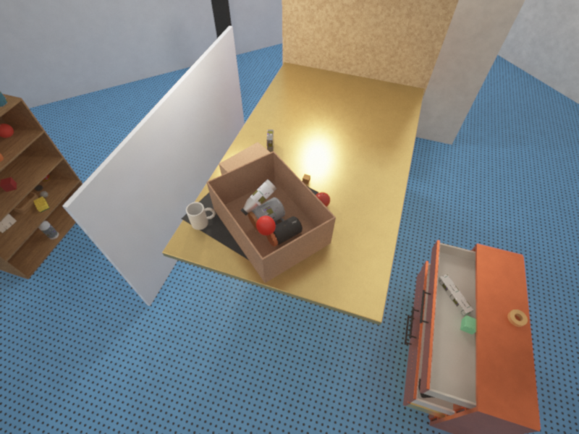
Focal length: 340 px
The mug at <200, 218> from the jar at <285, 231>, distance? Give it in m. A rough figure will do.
0.3 m
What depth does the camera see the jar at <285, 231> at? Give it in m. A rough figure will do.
1.3 m
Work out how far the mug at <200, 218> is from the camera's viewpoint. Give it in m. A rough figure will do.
1.3 m
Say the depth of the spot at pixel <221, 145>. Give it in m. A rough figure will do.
2.3 m
